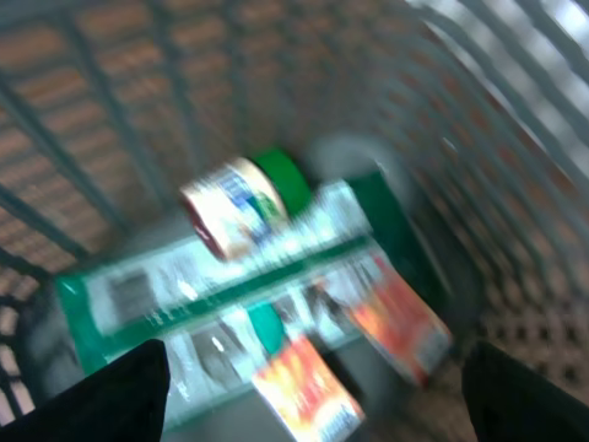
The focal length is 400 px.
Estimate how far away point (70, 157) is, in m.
0.221
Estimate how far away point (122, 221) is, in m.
0.304
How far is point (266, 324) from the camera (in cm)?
33.3
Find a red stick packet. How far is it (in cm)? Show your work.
Location: (314, 405)
Opposite edges: (281, 419), (335, 377)
Size in the image = √((335 - 281)² + (419 - 377)²) = 68 px
Physical size ≈ 5.1 cm
Distance from the camera = focal length · physical size / size in the image = 400 · 5.1 / 68 = 30.0 cm
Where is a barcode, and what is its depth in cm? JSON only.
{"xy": [344, 422], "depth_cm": 30.3}
